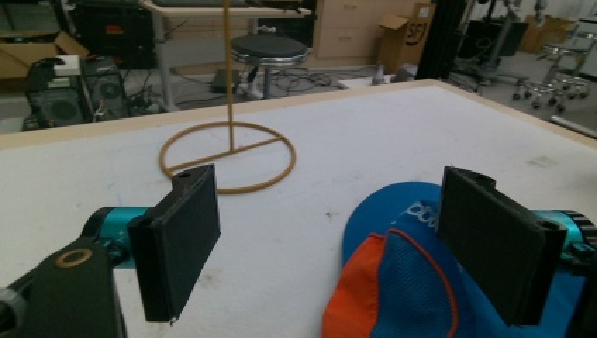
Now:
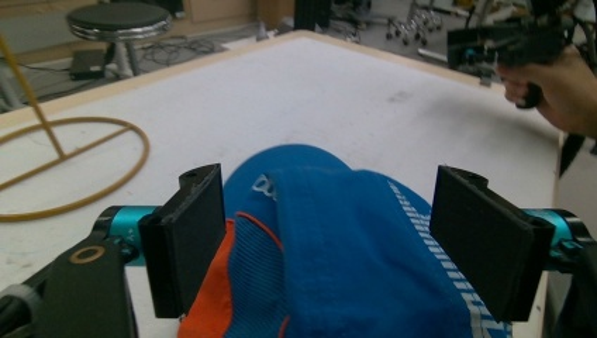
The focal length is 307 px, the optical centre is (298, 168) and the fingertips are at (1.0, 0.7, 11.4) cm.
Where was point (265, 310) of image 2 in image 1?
[419, 318]
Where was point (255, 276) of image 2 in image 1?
[408, 287]
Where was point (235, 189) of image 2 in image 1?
[377, 209]
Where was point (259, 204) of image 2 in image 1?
[413, 226]
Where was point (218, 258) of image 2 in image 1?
[366, 264]
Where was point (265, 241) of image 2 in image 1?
[420, 259]
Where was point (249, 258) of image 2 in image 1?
[404, 270]
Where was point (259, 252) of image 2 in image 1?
[415, 267]
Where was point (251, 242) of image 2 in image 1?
[406, 257]
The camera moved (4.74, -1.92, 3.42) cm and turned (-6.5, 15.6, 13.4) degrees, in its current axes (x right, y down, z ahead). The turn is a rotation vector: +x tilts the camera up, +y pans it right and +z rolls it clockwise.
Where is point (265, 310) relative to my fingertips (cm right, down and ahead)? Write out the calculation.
Same point in image 1: (419, 318)
Lens distortion: small
Corrected for the turn = (419, 318) rotated by (6.5, -15.6, -13.4) degrees = (351, 249)
Parallax in x = 351 - 265 = 86 px
Pixels from centre = 351 - 298 = 53 px
Depth = (focal length * move right - pixels from centre * move ahead) / parallax = (307 * 4.74 - 53 * 3.42) / 86 = (1455.18 - 181.26) / 86 = 1273.92 / 86 = 14.8 cm
Right of the camera = (x - centre x) * depth / focal length = (265 - 298) * 14.8 / 307 = -1.6 cm
Down from the camera = (y - centre y) * depth / focal length = (310 - 168) * 14.8 / 307 = 6.8 cm
Offset = (right, down, depth) - fingertips = (-1.6, 6.8, 14.8) - (1.0, 0.7, 11.4) = (-2.6, 6.1, 3.4) cm
If I closed now, would that point be between the fingertips? no
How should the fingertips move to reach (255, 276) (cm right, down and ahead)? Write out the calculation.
Same point in image 1: (408, 287)
Lens distortion: small
Corrected for the turn = (408, 287) rotated by (6.5, -15.6, -13.4) degrees = (337, 226)
Parallax in x = 337 - 255 = 82 px
Pixels from centre = 337 - 298 = 39 px
Depth = (focal length * move right - pixels from centre * move ahead) / parallax = (307 * 4.74 - 39 * 3.42) / 82 = (1455.18 - 133.38) / 82 = 1321.8 / 82 = 16.1 cm
Right of the camera = (x - centre x) * depth / focal length = (255 - 298) * 16.1 / 307 = -2.3 cm
Down from the camera = (y - centre y) * depth / focal length = (276 - 168) * 16.1 / 307 = 5.7 cm
Offset = (right, down, depth) - fingertips = (-2.3, 5.7, 16.1) - (1.0, 0.7, 11.4) = (-3.3, 5.0, 4.7) cm
If I closed now, would that point be between the fingertips? no
